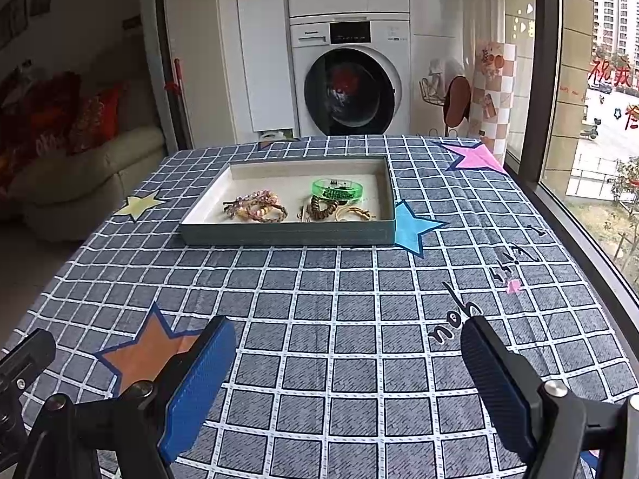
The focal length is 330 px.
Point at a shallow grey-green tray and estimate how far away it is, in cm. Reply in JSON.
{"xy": [204, 226], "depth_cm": 40.8}
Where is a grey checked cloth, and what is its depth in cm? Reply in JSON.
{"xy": [348, 443], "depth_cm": 21.5}
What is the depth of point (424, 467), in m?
0.19
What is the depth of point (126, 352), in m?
0.28
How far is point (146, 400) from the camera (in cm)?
6.5
